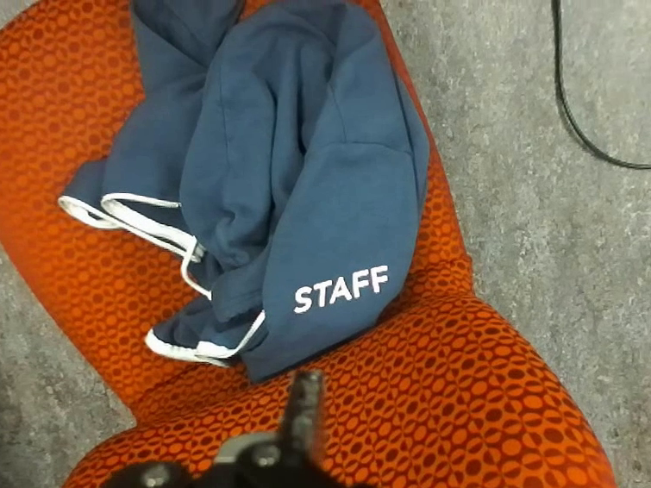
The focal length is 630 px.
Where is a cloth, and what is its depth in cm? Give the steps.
Pixel: (261, 173)
Opposite edges: (116, 140), (418, 223)
Size in pixels = sqrt((418 - 116)^2 + (223 - 140)^2) = 313 px
True size: about 32.7 cm
Distance from the camera = focal length * true size / size in pixels = 630 * 32.7 / 313 = 65.8 cm
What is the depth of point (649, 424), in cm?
147.9
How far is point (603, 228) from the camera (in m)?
1.241
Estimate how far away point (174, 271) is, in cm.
76.7
